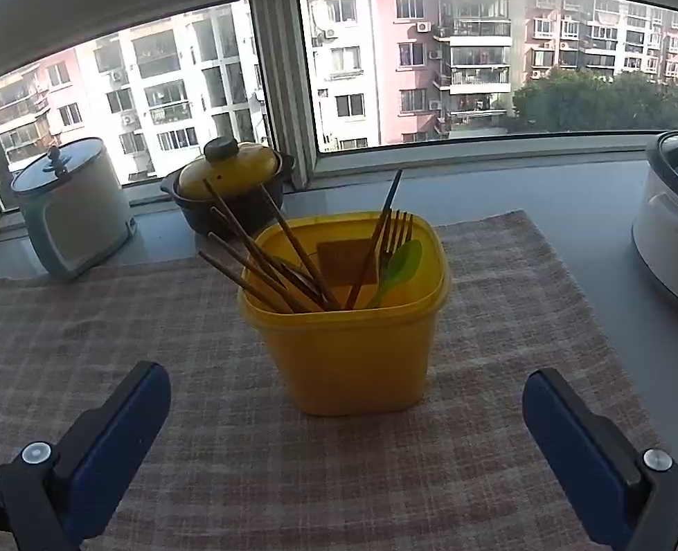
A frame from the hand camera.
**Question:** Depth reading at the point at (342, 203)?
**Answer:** 63.4 centimeters

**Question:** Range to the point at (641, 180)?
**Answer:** 60.8 centimeters

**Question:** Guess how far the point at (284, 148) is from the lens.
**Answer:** 64.7 centimeters

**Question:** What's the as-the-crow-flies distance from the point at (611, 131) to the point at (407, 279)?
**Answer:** 68.6 centimeters

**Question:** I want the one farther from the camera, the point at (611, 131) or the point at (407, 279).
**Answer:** the point at (611, 131)

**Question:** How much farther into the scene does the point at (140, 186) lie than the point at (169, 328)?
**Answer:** 24.0 centimeters

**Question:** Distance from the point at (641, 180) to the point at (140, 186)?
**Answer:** 91.1 centimeters

